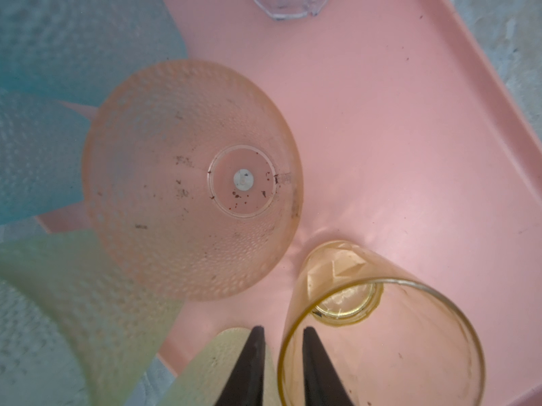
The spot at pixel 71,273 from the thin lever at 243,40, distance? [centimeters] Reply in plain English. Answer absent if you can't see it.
absent
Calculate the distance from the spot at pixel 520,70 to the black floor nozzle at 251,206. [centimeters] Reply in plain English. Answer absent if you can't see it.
absent
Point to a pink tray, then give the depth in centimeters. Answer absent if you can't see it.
423,140, 13.9cm
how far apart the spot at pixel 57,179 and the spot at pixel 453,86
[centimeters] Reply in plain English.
The distance separating the spot at pixel 57,179 and the spot at pixel 453,86 is roughly 22.8cm.
